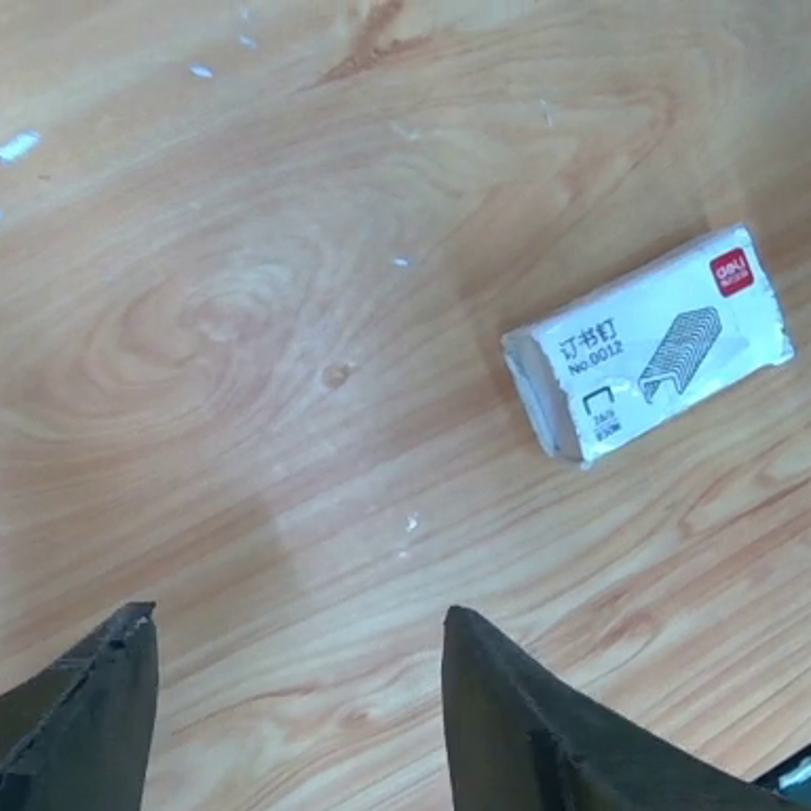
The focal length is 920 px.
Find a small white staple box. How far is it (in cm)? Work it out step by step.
Location: (659, 338)
Edges: (527, 410), (772, 287)
Size in pixels = √((772 - 527)² + (410 - 287)²) = 274 px
Real size ≈ 5.7 cm
Depth = focal length × real size / size in pixels = 920 × 5.7 / 274 = 19.1 cm
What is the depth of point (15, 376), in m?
0.18
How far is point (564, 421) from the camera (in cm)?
19.1
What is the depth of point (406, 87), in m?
0.19
